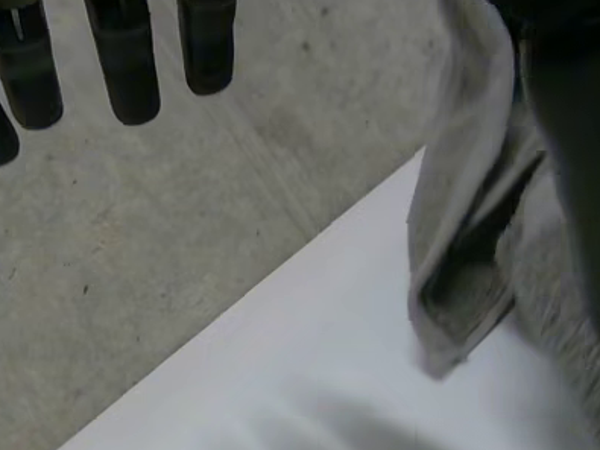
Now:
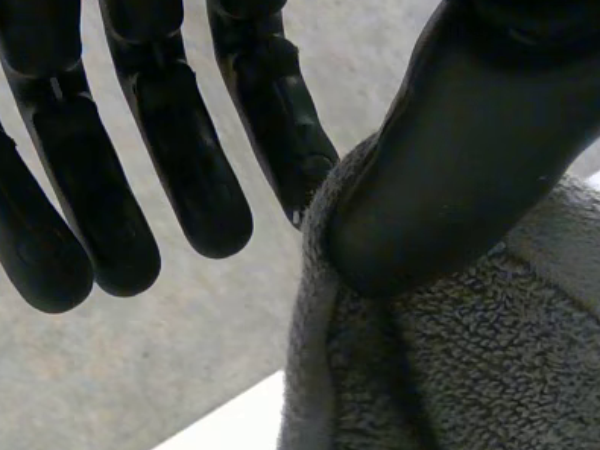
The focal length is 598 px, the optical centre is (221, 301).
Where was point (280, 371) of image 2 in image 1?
[256, 288]
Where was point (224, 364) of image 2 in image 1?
[185, 288]
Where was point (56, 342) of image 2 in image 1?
out of view
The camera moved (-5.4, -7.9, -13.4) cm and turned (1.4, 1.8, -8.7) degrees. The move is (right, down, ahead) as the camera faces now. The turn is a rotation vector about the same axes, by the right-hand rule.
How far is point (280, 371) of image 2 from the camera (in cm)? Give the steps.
Same point in image 1: (256, 288)
Lens distortion: small
Without the rotation = (256, 288) rotated by (-1.4, -1.8, 8.7) degrees = (238, 307)
Shift in y = 307 − 371 = -64 px
Pixels from centre = 307 − 301 = 6 px
Depth = (focal length × move down − pixels from centre × move ahead) / shift = (598 × (-7.9) − 6 × (-13.4)) / (-64) = (-4724.2 − (-80.4)) / (-64) = -4643.8 / (-64) = 72.6 cm
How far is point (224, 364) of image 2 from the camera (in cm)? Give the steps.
Same point in image 1: (185, 288)
Lens distortion: small
Without the rotation = (185, 288) rotated by (-1.4, -1.8, 8.7) degrees = (167, 296)
Shift in y = 296 − 364 = -68 px
Pixels from centre = 296 − 301 = -5 px
Depth = (focal length × move down − pixels from centre × move ahead) / shift = (598 × (-7.9) − (-5) × (-13.4)) / (-68) = (-4724.2 − 67) / (-68) = -4791.2 / (-68) = 70.5 cm
